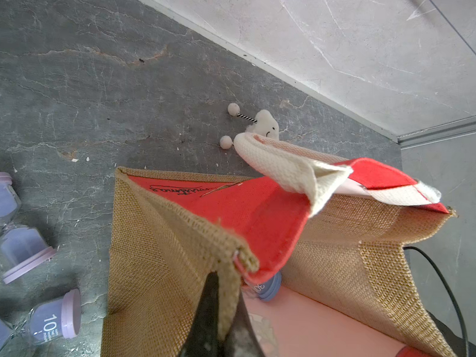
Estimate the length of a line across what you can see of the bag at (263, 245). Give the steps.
Actual size ≈ 29.3 cm
Opposite edges: (111, 246), (403, 245)
Size in pixels = √((403 − 111)² + (246 − 245)²) = 292 px
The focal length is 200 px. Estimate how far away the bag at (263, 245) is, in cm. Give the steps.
Depth = focal length × actual size ÷ size in pixels = 200 × 29.3 ÷ 292 = 20.1 cm
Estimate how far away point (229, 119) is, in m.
0.374
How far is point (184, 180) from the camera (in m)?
0.313
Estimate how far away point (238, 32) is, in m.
0.388
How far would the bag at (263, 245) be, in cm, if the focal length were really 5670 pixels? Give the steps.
Depth = focal length × actual size ÷ size in pixels = 5670 × 29.3 ÷ 292 = 568.9 cm
